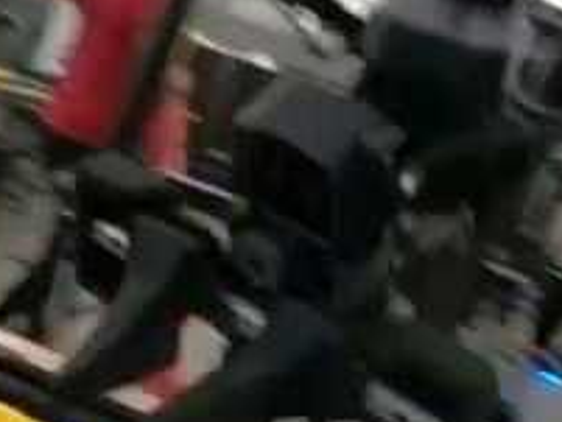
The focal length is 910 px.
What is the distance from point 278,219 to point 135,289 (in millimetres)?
58

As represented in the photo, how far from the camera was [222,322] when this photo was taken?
0.35m

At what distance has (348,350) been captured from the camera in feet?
0.99

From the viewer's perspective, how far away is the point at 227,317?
34.5cm

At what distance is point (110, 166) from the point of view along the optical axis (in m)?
0.38

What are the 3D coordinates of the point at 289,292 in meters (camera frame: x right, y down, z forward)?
(0.003, 0.030, 0.332)

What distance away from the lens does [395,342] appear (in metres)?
0.30

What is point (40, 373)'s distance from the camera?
78.3cm

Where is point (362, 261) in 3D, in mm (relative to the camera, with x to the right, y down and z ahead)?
(29, 19, 332)

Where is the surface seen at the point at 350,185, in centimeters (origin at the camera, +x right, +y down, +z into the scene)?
(2.3, -0.8, 31.1)

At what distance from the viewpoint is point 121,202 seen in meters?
0.36

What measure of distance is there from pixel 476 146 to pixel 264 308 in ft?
0.36

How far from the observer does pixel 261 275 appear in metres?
0.34

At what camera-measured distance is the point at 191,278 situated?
0.34 meters
